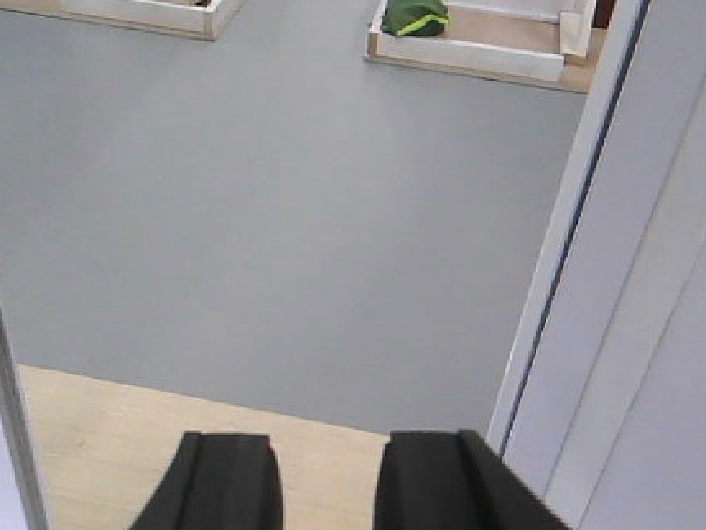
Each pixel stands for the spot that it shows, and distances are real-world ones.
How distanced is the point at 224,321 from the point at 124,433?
1.075 feet

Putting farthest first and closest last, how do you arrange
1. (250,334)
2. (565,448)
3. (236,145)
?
(236,145) > (250,334) > (565,448)

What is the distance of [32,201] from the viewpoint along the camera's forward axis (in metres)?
1.84

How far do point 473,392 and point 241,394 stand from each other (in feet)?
1.40

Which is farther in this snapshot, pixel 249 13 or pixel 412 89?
pixel 249 13

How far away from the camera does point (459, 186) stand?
6.792 ft

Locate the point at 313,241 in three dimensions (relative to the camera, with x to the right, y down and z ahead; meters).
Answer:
(-0.090, -0.054, 1.826)

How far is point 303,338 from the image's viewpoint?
1.57m

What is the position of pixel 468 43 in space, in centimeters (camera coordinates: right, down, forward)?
(36.4, -70.4, 260.4)

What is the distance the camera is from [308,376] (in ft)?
4.89

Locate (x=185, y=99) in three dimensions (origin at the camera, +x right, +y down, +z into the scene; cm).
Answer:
(-47.6, -46.9, 229.5)

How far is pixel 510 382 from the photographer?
470 mm

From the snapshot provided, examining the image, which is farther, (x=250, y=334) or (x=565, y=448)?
(x=250, y=334)

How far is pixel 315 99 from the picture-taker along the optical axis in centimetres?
237.2

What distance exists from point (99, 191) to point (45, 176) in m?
0.15

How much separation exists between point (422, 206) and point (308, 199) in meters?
0.28

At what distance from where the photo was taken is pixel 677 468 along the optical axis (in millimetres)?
498

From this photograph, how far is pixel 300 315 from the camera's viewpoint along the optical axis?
1623mm

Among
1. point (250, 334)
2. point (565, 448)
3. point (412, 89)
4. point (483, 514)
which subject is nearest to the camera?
point (483, 514)

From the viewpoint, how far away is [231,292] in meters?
1.66

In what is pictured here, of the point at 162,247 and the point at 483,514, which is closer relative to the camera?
the point at 483,514

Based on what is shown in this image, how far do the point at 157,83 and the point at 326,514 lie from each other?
1.53 m

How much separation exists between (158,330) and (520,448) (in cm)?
115.4
